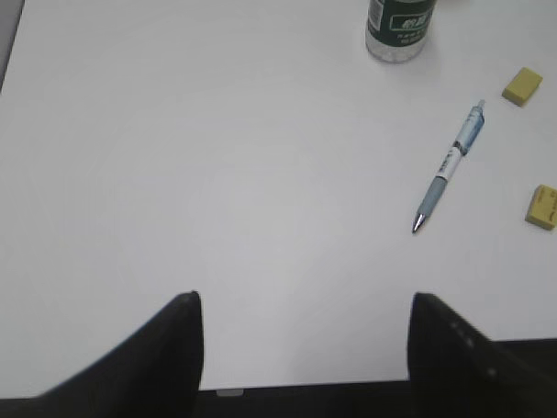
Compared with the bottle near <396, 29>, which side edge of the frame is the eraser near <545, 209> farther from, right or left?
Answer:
Left.
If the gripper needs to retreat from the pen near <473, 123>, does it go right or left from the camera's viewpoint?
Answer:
Left.
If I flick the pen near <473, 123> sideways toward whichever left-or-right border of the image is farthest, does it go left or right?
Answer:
Left.
